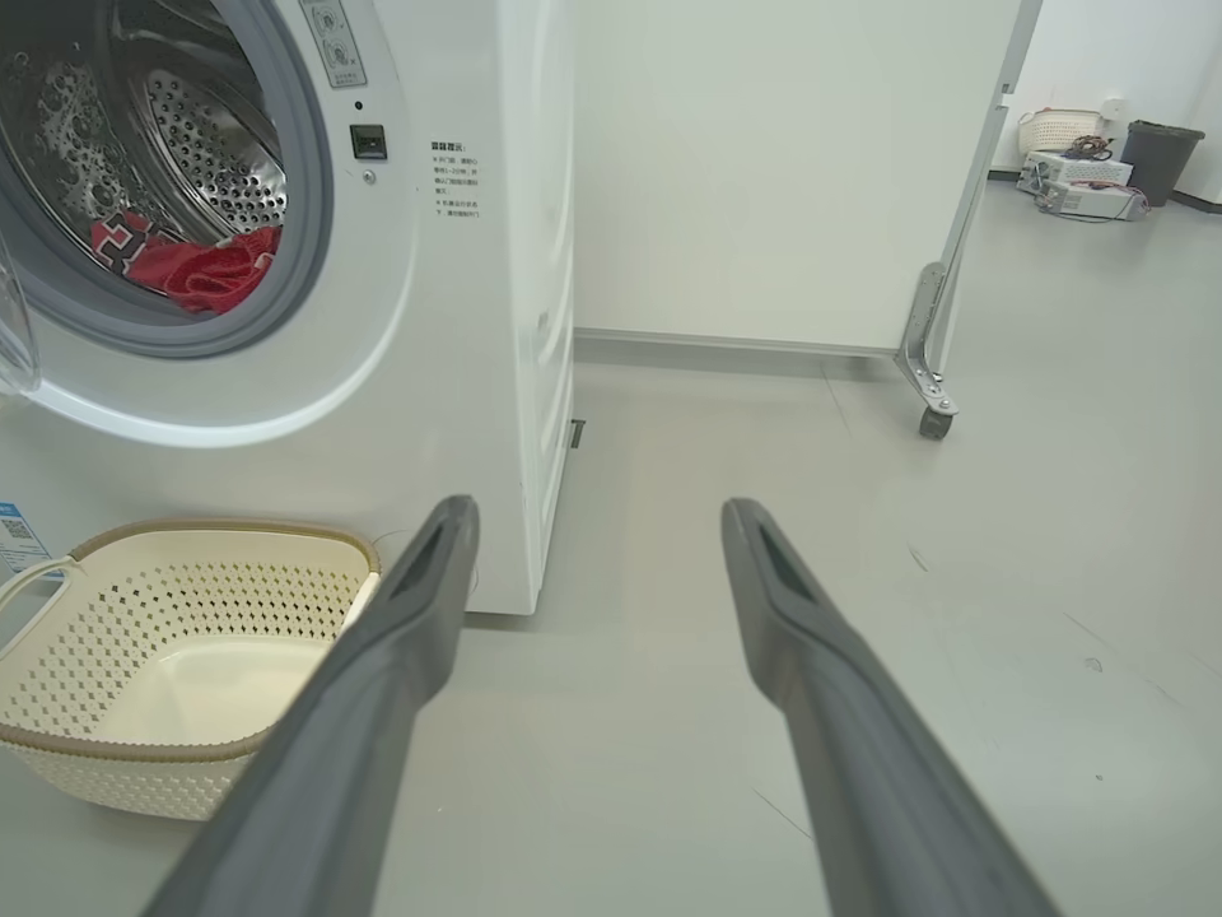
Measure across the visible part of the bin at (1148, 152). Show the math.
Real size ≈ 26.3 cm
Edges: (1126, 140), (1182, 172)
Size in the image = √((1182 − 1126)² + (172 − 140)²) = 64 px
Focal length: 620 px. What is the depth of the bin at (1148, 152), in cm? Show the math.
Depth = focal length × real size / size in the image = 620 × 26.3 / 64 = 254.8 cm
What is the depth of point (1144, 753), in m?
0.539
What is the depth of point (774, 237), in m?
0.977
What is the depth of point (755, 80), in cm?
85.7
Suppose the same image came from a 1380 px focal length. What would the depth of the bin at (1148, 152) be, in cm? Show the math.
Depth = focal length × real size / size in the image = 1380 × 26.3 / 64 = 567.1 cm
